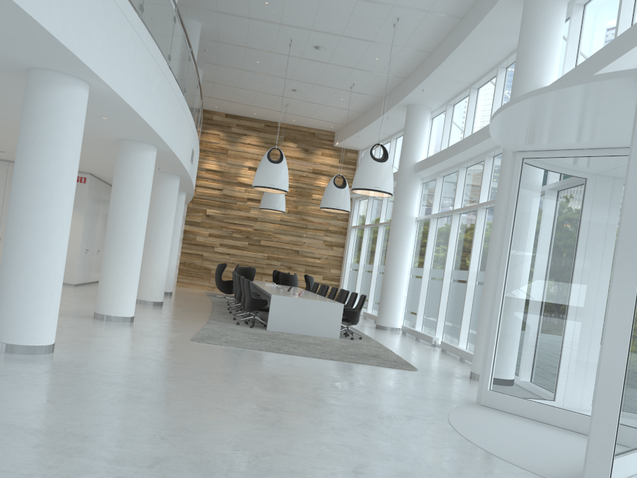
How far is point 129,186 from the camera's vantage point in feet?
34.7

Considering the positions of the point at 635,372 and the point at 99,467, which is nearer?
the point at 99,467

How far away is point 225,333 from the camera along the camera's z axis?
10.9 m

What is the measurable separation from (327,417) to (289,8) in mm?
10000

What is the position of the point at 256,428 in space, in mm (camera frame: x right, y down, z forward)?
(-508, 1559, 5028)

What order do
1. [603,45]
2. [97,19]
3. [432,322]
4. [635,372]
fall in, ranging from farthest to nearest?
[432,322]
[603,45]
[97,19]
[635,372]

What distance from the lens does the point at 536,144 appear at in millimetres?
7144

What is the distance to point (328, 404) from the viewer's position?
6.35 meters

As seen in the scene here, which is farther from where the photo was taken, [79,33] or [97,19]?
[97,19]

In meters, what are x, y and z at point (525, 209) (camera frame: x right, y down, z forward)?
(2.48, -0.34, 7.49)

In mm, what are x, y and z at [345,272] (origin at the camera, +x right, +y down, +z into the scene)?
(1046, 1283, 23786)

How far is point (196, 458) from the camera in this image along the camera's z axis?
409cm

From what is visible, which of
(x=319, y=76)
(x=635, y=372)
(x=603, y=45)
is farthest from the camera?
(x=319, y=76)

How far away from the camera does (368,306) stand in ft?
67.9

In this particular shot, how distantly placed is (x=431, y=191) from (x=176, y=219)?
7.35 m

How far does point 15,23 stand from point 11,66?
65.5 inches

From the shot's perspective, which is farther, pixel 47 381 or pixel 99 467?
pixel 47 381

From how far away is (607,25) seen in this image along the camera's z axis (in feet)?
29.8

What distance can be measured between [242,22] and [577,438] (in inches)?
456

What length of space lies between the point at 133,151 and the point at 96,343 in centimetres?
383

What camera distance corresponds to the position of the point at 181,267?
23.2 metres

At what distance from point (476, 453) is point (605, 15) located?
7022 mm

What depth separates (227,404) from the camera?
574cm
